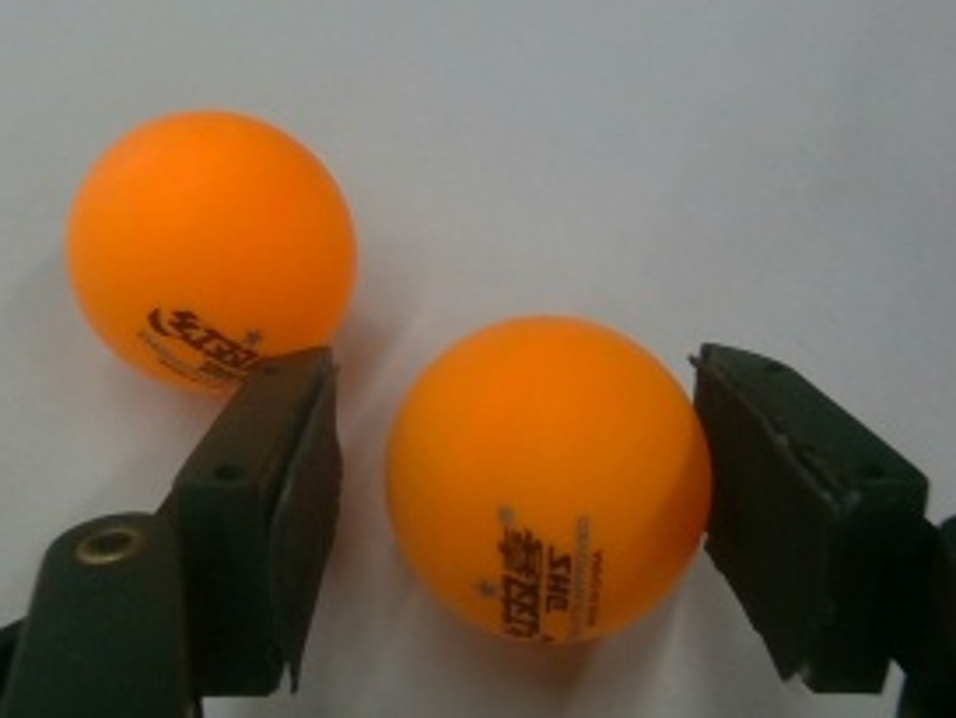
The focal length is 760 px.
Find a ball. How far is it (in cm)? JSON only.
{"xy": [211, 253], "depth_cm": 9.4}
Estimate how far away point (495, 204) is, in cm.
15.1
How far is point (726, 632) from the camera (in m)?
0.109
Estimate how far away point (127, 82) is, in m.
0.159
